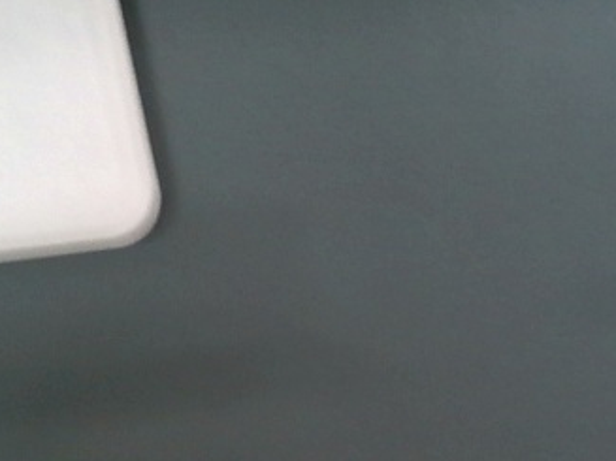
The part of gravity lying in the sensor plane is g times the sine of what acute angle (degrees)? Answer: 15°.
